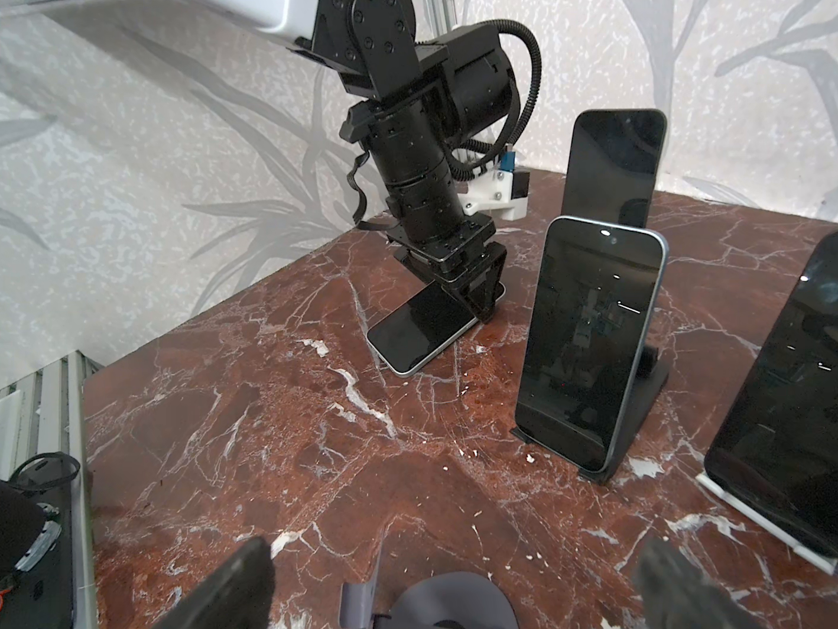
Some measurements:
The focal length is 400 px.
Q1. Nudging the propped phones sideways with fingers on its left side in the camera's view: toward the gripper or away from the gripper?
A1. Away from the gripper

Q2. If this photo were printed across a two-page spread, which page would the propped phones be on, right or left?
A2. Right

